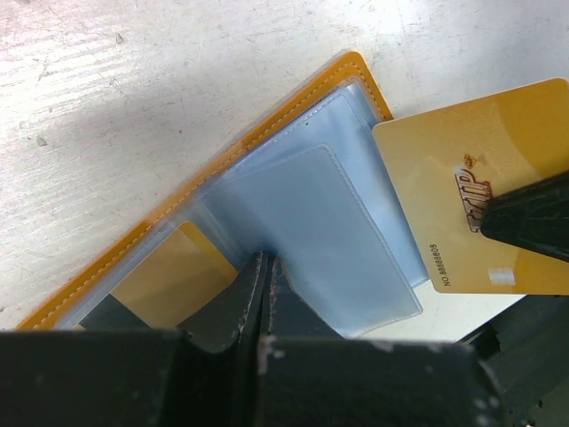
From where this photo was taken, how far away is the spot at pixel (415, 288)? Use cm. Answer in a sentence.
That's 19.6 cm.
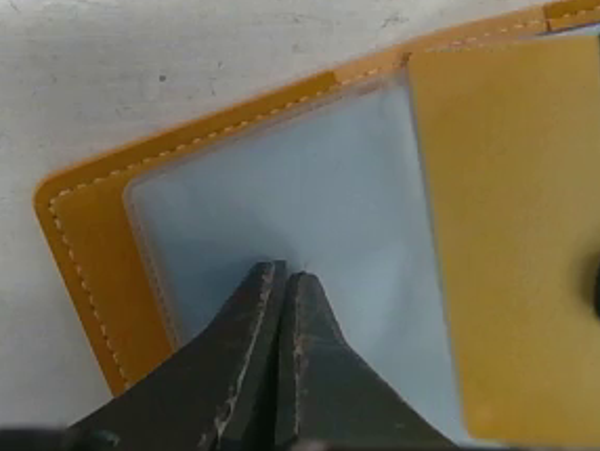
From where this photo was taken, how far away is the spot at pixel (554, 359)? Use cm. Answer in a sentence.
That's 15.3 cm.
